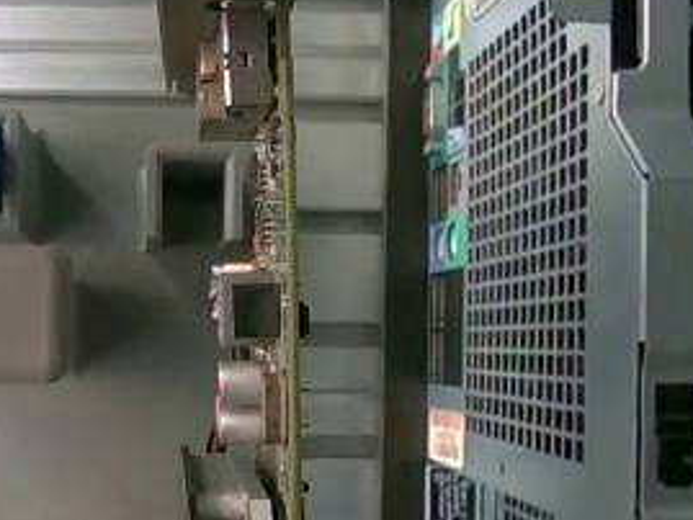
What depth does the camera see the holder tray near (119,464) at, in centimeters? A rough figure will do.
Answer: about 34 cm
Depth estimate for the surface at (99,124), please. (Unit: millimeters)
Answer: about 354 mm
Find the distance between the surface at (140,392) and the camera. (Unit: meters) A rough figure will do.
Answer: about 0.35 m
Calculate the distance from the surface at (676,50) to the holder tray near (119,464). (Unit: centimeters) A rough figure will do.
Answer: about 22 cm
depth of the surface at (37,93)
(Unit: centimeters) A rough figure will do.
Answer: about 35 cm
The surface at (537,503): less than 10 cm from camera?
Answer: no
